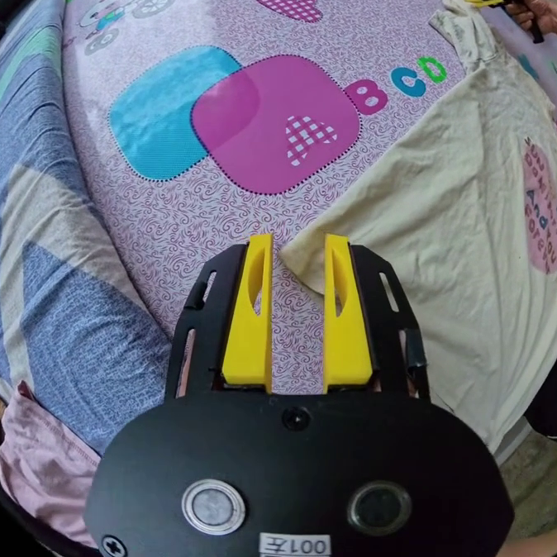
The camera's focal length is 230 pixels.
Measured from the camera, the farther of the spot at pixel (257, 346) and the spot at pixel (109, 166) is the spot at pixel (109, 166).
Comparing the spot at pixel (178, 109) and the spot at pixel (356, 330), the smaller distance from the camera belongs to the spot at pixel (356, 330).
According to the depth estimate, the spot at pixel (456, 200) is eight inches from the camera.
